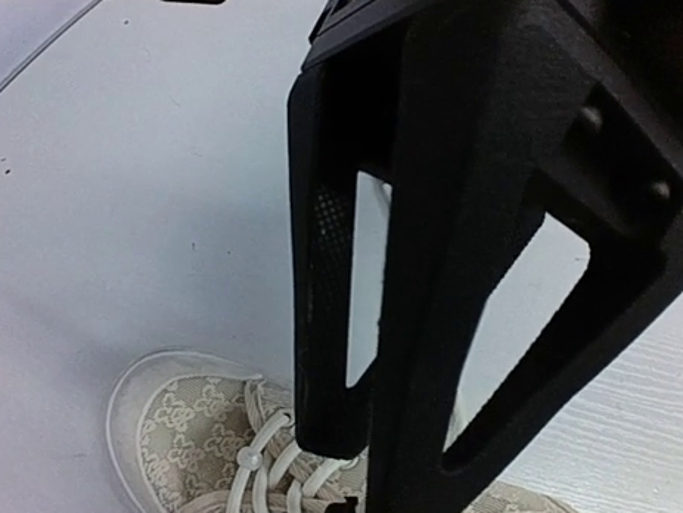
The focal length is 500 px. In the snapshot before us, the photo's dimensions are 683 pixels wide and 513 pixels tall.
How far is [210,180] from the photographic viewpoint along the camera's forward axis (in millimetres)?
333

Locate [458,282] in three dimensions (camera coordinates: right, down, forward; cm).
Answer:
(1.5, 0.3, 6.2)

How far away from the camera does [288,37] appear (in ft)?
1.40

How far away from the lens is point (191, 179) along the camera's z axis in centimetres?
33.5

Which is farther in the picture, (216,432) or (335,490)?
(216,432)

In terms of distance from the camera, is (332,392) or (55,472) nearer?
(332,392)

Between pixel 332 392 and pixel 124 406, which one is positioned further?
pixel 124 406

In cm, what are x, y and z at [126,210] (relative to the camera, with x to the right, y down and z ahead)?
(-14.9, -3.2, 32.5)

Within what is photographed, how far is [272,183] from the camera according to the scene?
1.076ft

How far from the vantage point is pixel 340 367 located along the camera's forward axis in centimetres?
9.7

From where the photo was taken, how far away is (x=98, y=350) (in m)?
0.27

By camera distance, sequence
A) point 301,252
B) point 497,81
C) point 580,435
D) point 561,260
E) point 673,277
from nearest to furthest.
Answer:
point 497,81 → point 673,277 → point 301,252 → point 580,435 → point 561,260

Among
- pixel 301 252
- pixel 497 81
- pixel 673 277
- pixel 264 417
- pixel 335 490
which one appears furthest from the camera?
pixel 264 417

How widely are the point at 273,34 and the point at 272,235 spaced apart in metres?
0.23

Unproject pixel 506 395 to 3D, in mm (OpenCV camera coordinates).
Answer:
(28, 24, 81)

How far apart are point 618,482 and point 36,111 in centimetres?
53.3

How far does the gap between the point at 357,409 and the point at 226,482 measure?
0.414 ft

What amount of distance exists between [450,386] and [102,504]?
232 millimetres

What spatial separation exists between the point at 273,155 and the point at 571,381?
0.29 meters

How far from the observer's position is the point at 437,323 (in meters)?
0.06

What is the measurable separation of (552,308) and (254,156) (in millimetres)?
219

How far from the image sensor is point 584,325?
7.9cm

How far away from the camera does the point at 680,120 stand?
0.06m
